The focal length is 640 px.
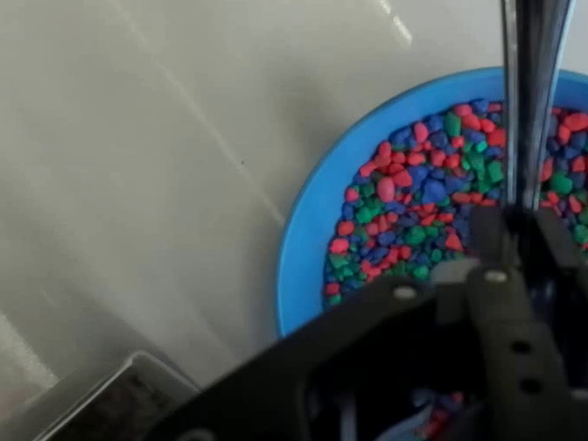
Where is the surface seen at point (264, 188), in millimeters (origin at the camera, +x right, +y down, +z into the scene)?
(-13, -15, 308)

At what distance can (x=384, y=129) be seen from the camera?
23.4 centimetres

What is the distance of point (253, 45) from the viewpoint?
29.3 cm

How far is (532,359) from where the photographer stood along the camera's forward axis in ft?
0.301

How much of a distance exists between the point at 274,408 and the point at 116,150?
249 mm

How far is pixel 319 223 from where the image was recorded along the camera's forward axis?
0.828 feet

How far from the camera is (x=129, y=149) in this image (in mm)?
320

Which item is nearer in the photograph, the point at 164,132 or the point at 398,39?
the point at 398,39

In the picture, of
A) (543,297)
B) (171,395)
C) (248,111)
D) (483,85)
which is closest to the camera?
(543,297)

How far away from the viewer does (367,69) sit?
0.928 ft

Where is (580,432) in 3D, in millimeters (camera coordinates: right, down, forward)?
(35, 26, 76)

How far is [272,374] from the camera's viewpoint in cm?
10.1

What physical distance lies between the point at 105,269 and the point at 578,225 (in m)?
0.227

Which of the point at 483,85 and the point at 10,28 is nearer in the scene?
the point at 483,85

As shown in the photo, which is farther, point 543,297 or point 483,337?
point 543,297

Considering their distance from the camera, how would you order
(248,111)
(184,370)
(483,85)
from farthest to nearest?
(184,370)
(248,111)
(483,85)

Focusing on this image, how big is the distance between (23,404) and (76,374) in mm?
38

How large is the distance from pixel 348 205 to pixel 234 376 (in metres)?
0.164

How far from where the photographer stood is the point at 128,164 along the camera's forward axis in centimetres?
32.2

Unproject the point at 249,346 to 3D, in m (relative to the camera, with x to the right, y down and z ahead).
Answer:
(-0.021, 0.063, 0.329)

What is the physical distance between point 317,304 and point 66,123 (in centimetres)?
15.4

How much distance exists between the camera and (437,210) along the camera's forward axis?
26.0 cm

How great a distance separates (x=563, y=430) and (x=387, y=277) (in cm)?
5.3
